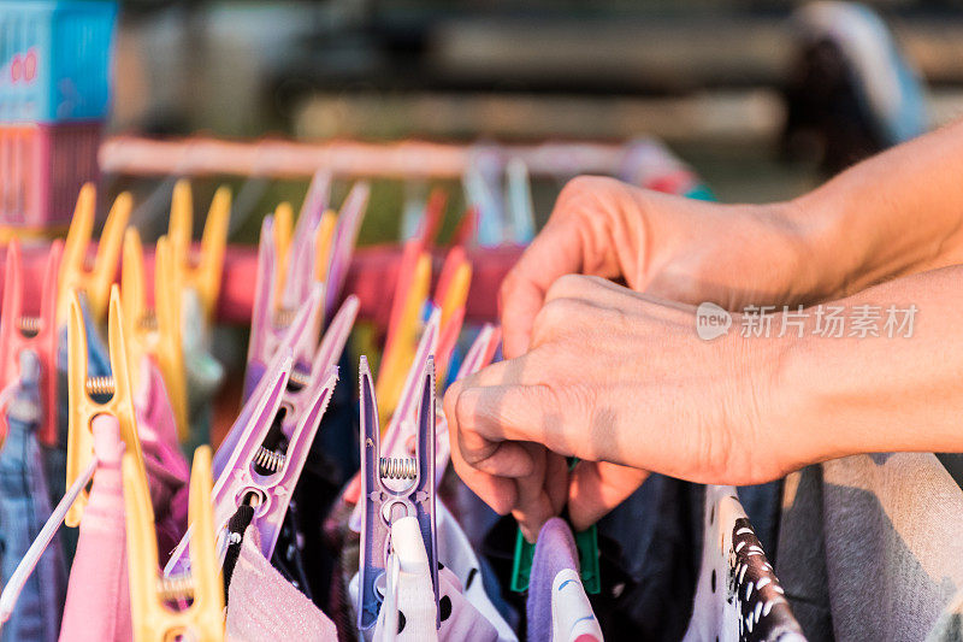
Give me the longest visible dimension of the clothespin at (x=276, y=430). 9 centimetres
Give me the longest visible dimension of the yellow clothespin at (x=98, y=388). 7 centimetres
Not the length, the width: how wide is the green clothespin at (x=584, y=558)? 3 centimetres
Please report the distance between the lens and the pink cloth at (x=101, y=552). 40 centimetres
